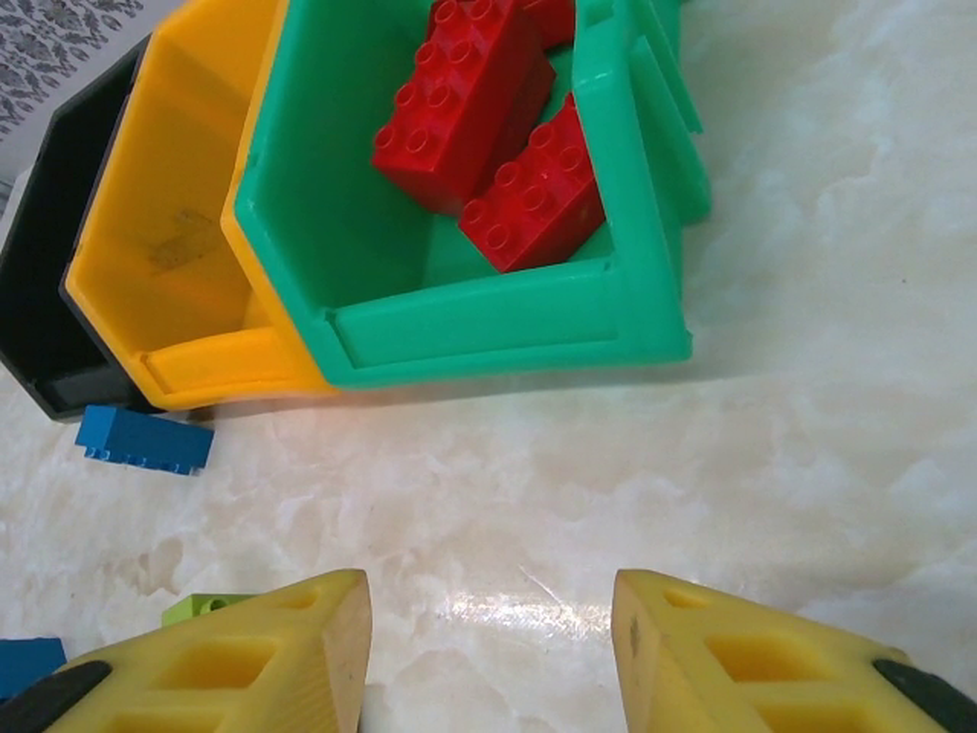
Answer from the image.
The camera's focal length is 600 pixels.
Input: Is a leftward sweep from the image centre the one that risks meeting the blue brick located at (x=113, y=434)? Answer in JSON.
Output: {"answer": "yes"}
Input: Would the blue brick located at (x=113, y=434) sit on the left once the photo is rotated through 180 degrees? Answer in JSON.
Output: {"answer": "no"}
Input: Which side of the photo is the yellow bin located at (x=177, y=297) not on, right or left? Answer in JSON.
Output: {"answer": "right"}
